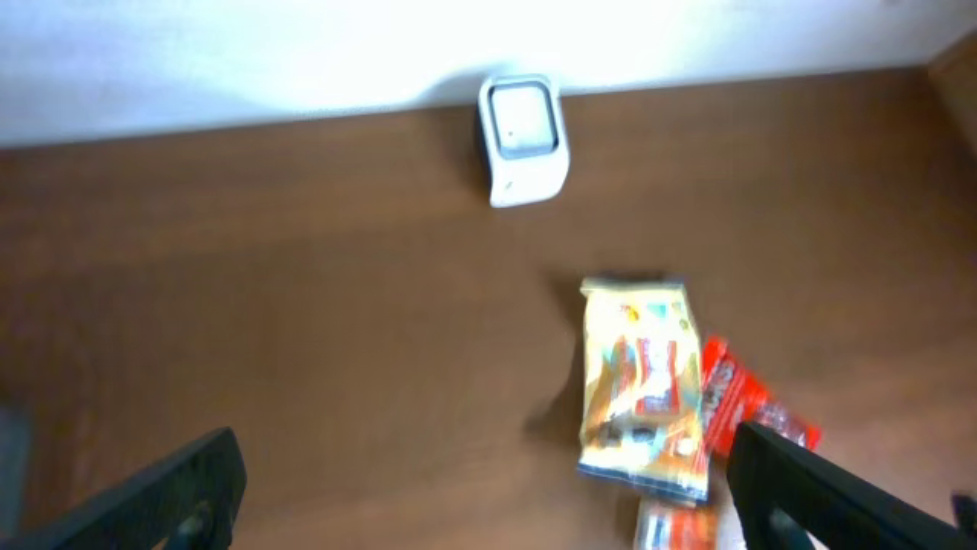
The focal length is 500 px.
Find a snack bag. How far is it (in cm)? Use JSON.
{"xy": [643, 451], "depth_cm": 46.0}
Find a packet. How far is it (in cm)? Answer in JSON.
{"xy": [673, 527], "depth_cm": 47.5}
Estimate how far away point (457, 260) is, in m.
0.548
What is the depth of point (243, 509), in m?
0.441
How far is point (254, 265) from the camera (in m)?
0.511
